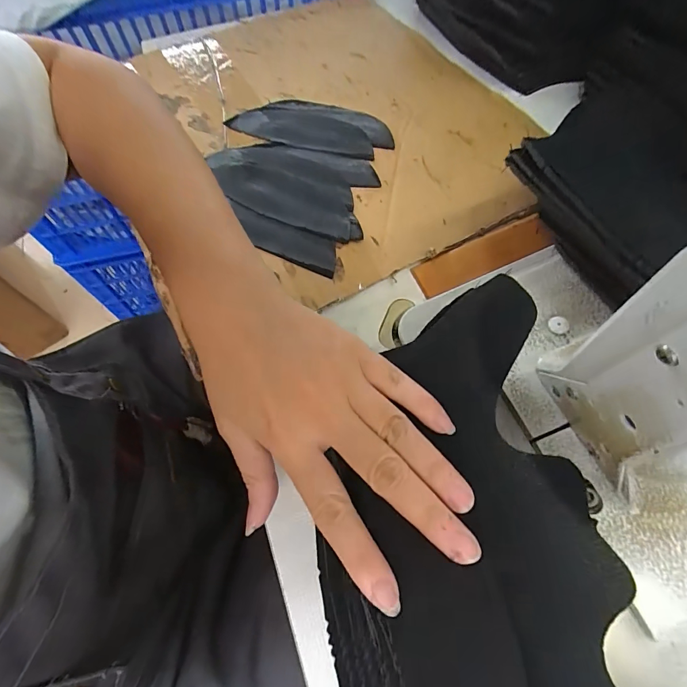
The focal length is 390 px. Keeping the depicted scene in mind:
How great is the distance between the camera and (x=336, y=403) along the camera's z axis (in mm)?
177

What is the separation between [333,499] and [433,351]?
0.091 m

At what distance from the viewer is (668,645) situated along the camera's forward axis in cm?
18.0

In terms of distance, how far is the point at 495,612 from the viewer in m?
0.153

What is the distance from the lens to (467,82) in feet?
1.229

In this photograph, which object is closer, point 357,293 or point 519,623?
point 519,623

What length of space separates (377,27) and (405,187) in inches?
9.37

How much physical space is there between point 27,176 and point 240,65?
0.274 meters

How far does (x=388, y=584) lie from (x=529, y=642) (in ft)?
0.184

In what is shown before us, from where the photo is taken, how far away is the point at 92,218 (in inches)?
28.11

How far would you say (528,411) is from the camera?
0.733 ft

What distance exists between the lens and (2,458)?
0.209 meters

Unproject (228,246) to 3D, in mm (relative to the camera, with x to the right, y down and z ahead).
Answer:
(-59, -50, 199)

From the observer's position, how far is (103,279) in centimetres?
82.2

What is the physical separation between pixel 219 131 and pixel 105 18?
27.8cm

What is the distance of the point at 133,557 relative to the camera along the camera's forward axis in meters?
0.304

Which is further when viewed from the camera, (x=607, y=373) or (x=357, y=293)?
(x=357, y=293)

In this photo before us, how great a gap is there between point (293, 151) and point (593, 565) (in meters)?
0.349

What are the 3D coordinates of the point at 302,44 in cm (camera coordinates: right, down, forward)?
(-4.3, -31.5, 40.6)

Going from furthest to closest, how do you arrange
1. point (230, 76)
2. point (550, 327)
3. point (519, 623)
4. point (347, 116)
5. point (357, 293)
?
point (230, 76)
point (347, 116)
point (357, 293)
point (550, 327)
point (519, 623)

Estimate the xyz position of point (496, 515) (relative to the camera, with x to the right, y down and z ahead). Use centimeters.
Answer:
(6.7, 7.5, 16.9)

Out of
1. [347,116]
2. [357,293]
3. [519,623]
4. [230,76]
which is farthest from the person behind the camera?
[230,76]

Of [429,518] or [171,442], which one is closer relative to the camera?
[429,518]
